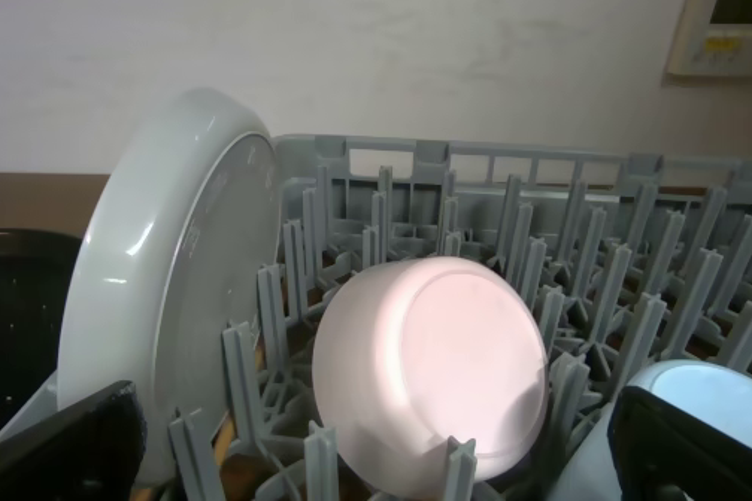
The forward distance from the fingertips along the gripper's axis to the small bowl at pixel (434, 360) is 4.2 inches.
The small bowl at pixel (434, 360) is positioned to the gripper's right.
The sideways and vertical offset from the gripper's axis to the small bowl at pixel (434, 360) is 1.1 inches to the right and 2.9 inches down.
